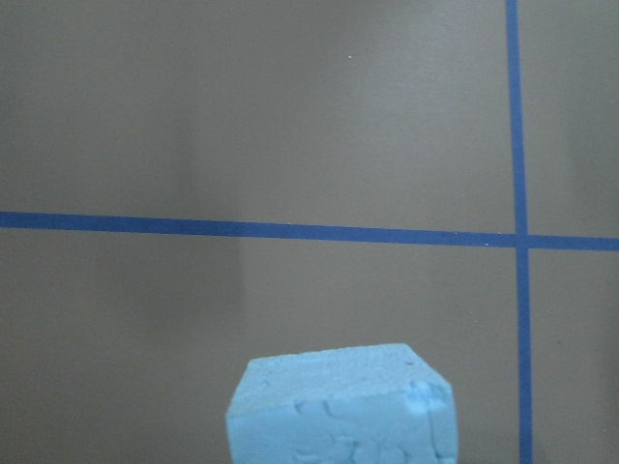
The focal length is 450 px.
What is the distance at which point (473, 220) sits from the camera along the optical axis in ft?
1.078

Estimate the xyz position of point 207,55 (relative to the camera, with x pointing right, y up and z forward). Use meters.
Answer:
(-0.072, 0.125, 0.315)

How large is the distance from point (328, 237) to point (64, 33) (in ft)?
0.744

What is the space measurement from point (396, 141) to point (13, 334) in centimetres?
28.3

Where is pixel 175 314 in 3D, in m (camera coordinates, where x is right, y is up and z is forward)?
(-0.087, -0.052, 0.291)

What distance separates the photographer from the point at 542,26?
0.358 m

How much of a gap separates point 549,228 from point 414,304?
0.122 metres

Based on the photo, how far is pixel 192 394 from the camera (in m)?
0.286

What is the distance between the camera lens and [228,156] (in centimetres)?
30.9

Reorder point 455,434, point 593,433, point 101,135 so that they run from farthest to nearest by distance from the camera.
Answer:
point 593,433, point 101,135, point 455,434

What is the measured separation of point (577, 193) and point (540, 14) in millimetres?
148

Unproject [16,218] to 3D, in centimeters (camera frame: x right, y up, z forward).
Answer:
(-18.6, 0.9, 28.4)

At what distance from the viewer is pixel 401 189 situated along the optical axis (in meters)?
0.324

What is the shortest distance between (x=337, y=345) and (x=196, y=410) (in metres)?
0.099

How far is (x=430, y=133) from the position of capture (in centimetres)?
33.2

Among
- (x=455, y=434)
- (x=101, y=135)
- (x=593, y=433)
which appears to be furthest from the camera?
(x=593, y=433)

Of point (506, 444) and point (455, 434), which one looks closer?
point (455, 434)

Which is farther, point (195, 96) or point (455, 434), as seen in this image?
point (195, 96)

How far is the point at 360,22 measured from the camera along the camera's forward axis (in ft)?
1.099

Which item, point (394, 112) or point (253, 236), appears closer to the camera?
point (253, 236)

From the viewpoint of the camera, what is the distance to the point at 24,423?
10.64 inches

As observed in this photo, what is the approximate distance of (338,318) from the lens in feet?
1.004

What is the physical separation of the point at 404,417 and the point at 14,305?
26.9 centimetres
